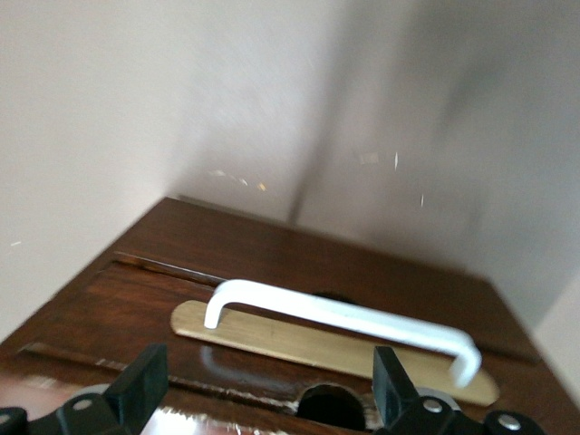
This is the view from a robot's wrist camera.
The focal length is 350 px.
Operator: Could you estimate how far the point at <364, 159> is from the camera?
a. 215 millimetres b. 471 millimetres c. 318 millimetres d. 145 millimetres
Robot: c.
Operator: Could you estimate how far the point at <516, 223> is from the camera?
a. 157 millimetres b. 334 millimetres
Robot: b.
Operator: Could you estimate how far the white bar handle seen at <340, 317> is from the camera?
a. 195 millimetres b. 1332 millimetres c. 370 millimetres d. 703 millimetres
Robot: a.
Operator: Could you estimate how far the point at <91, 198> is from the camera?
a. 763 millimetres b. 356 millimetres c. 166 millimetres
Robot: b.
Operator: Could you estimate how far the point at <420, 83> is from the camera?
a. 288 millimetres b. 600 millimetres
Robot: a.
Operator: Could you estimate how far the point at <424, 200> is from the camera?
a. 149 millimetres b. 222 millimetres c. 331 millimetres
Robot: c.
Operator: Tell me the distance from the viewpoint to the point at <292, 342>.
a. 341 millimetres b. 211 millimetres c. 130 millimetres
Robot: b.
